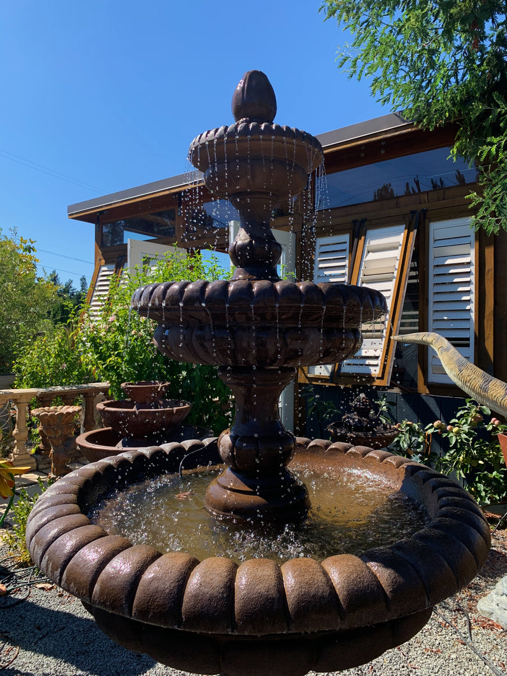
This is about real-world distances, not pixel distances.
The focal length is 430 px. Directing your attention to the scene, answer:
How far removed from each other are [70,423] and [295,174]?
344 cm

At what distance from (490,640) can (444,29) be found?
522 cm

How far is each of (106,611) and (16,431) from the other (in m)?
4.30

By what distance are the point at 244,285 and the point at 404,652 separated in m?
2.14

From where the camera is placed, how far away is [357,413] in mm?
4348

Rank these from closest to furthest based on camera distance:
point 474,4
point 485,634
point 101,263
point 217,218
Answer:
point 485,634 → point 474,4 → point 217,218 → point 101,263

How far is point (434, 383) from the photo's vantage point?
504cm

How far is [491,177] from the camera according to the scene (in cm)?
436

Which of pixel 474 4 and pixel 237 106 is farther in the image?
pixel 474 4

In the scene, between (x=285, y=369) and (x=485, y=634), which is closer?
(x=285, y=369)

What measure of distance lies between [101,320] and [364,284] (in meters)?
3.45

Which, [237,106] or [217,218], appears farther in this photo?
[217,218]

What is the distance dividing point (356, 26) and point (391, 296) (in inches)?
125

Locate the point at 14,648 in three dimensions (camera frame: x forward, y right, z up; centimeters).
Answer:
(221, -124, -161)

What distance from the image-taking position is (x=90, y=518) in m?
1.91

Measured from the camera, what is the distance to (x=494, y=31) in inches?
166

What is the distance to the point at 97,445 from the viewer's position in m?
3.51

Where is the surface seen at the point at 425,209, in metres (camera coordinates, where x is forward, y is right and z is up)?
(5.35, 2.14, 1.60)

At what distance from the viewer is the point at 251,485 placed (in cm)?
199

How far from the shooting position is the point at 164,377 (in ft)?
16.6

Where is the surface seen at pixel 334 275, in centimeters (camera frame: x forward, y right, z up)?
(606, 114, 88)

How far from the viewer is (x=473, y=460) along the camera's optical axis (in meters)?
4.08

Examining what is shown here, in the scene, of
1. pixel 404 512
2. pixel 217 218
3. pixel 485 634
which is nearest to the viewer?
pixel 404 512
